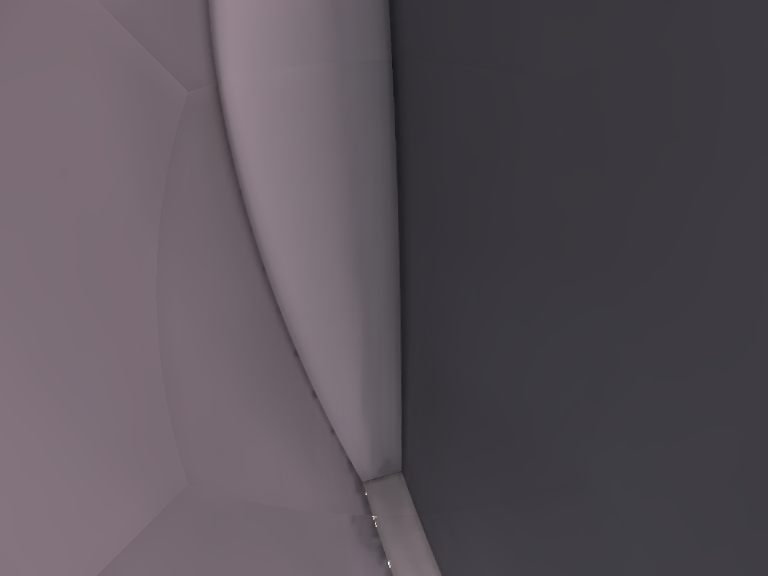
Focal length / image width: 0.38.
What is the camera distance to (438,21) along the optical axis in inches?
4.96

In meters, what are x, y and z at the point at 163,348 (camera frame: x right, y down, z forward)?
(-0.081, 0.022, 0.083)

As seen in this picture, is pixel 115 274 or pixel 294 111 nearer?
pixel 115 274

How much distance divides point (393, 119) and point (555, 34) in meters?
0.207

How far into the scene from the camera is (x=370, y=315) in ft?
1.326

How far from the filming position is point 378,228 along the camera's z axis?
324 millimetres

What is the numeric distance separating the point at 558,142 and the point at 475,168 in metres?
0.066

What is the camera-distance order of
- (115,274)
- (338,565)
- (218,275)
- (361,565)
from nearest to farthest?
(115,274)
(218,275)
(338,565)
(361,565)

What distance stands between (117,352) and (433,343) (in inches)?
10.94

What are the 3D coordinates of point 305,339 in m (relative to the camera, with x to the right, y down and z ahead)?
(-0.111, 0.073, 0.397)

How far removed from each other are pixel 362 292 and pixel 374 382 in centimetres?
21.8

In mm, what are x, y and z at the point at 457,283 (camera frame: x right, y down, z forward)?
(55, -3, 213)

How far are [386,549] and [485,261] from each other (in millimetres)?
1114

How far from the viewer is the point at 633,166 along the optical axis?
0.061m

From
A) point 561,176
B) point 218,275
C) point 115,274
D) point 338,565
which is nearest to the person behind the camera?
point 115,274

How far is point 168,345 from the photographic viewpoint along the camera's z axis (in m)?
0.087

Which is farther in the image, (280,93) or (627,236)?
(280,93)

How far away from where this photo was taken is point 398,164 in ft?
0.906

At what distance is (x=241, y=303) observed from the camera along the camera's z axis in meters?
0.196

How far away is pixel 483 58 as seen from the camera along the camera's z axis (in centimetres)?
10.8

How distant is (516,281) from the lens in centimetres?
14.1

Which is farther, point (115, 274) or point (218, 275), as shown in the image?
point (218, 275)

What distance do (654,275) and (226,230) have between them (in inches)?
9.48
